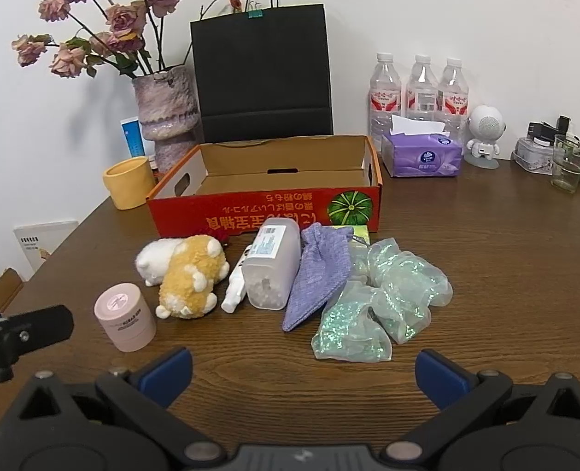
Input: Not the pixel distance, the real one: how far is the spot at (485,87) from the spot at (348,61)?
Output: 30.8 centimetres
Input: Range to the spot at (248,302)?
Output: 36.6 centimetres
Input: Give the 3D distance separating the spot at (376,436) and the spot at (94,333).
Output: 32.7 centimetres
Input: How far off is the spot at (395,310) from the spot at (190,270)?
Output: 20.5 centimetres
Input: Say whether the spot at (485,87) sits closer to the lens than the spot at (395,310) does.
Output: No
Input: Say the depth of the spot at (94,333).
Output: 34.7 centimetres
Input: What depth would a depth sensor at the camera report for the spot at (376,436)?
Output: 22.3 centimetres
